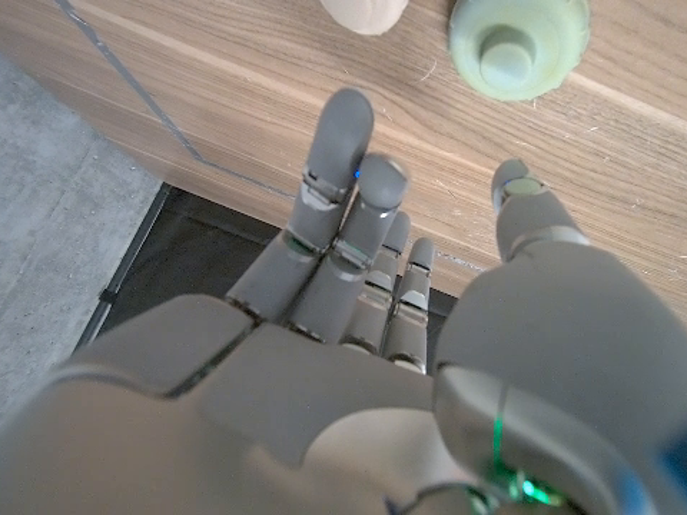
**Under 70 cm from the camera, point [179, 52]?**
Yep

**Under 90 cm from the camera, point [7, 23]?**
Yep

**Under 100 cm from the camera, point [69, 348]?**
Yep

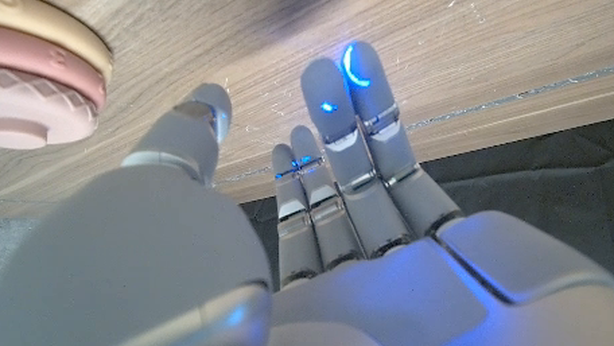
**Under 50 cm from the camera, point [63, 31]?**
Yep

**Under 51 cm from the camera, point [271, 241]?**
Nope

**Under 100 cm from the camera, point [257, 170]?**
Yep

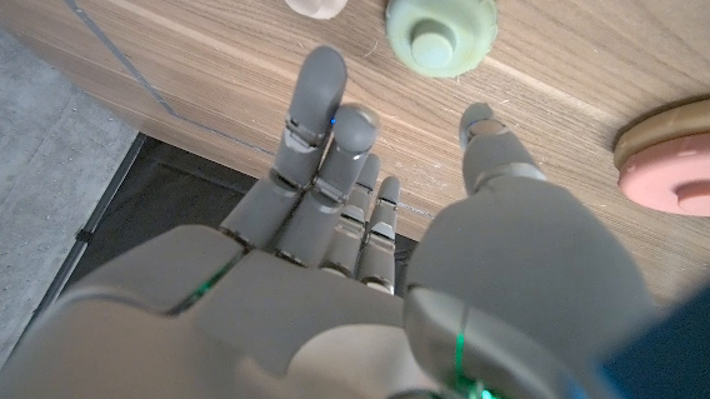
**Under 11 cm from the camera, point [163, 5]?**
Nope

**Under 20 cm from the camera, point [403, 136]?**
Nope

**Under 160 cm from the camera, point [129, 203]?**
Yep

